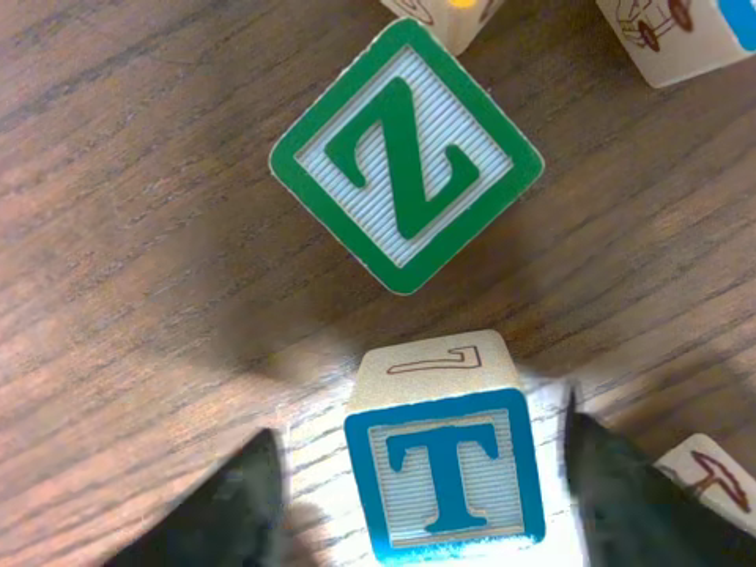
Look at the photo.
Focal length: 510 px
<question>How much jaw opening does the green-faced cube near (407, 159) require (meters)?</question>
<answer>0.03 m</answer>
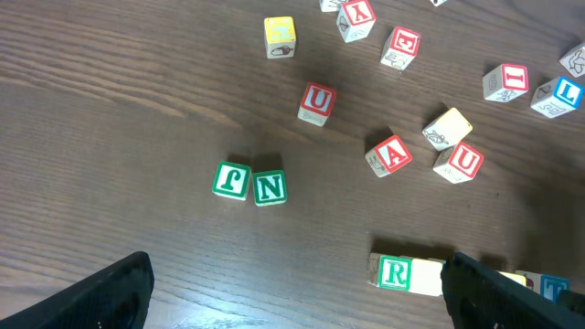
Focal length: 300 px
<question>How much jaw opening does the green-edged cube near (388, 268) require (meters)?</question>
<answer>0.04 m</answer>
